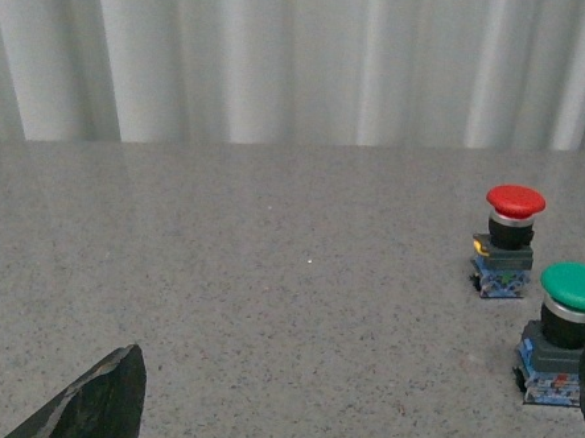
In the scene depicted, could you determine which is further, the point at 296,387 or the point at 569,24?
the point at 569,24

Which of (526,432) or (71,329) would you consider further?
(71,329)

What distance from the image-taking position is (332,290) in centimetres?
38.7

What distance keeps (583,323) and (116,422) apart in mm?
246

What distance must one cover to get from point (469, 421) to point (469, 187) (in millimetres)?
331

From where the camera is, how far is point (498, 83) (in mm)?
640

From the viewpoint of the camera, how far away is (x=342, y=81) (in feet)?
2.161

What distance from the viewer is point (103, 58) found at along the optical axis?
663mm

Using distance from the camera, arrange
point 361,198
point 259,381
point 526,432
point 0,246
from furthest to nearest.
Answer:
point 361,198
point 0,246
point 259,381
point 526,432

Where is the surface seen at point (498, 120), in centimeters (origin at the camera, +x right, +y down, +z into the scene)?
(26.0, -12.4, 66.4)

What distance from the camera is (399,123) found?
67.6 centimetres

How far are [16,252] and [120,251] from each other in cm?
8.6

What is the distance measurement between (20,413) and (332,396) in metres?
0.171

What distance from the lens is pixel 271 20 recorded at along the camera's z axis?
24.84 inches

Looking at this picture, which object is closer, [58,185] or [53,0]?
[58,185]

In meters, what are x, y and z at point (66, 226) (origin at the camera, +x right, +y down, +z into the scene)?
(-0.204, 0.007, 0.481)

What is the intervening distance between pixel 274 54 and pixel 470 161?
0.888 ft

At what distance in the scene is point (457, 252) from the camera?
1.433 ft

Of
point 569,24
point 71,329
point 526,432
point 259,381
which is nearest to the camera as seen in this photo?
point 526,432

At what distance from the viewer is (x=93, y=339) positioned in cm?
33.8

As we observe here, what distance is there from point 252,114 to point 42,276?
0.348m

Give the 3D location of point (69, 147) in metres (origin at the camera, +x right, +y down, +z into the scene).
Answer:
(-0.282, -0.091, 0.677)

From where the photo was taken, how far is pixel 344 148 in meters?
0.675
